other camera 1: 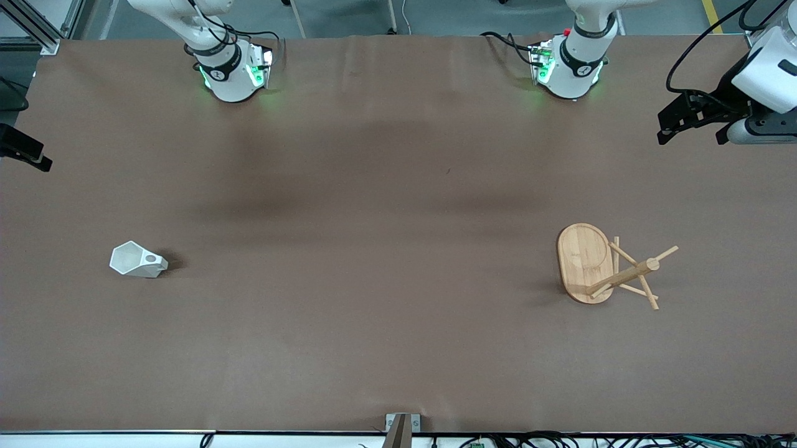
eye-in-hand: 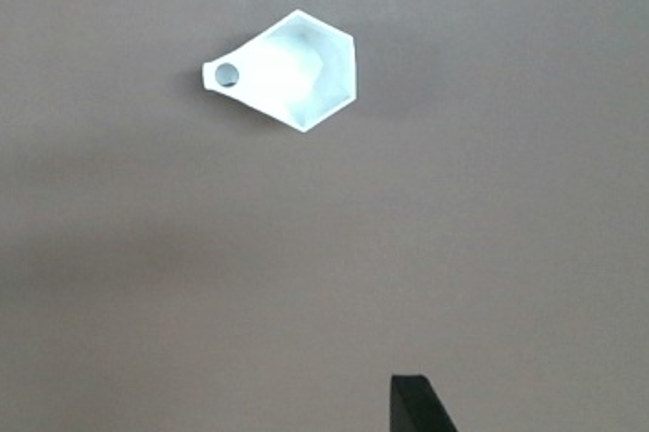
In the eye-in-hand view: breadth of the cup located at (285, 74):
0.10 m
